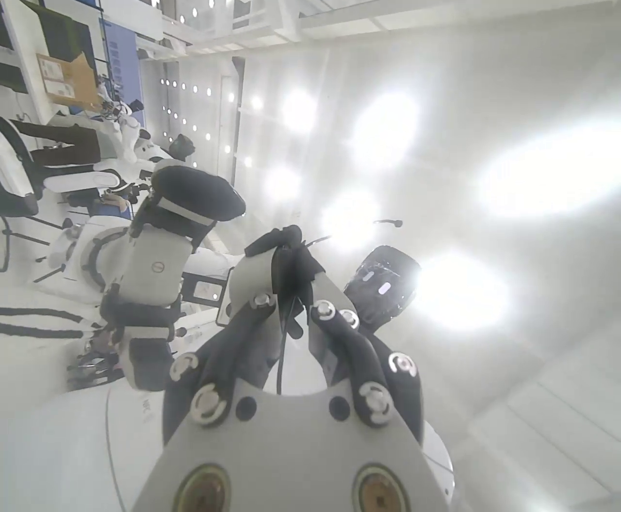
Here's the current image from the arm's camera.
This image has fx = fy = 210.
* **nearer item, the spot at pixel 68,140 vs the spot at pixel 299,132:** spot at pixel 68,140
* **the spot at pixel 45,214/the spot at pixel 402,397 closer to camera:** spot at pixel 402,397
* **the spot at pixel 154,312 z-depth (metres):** 0.15
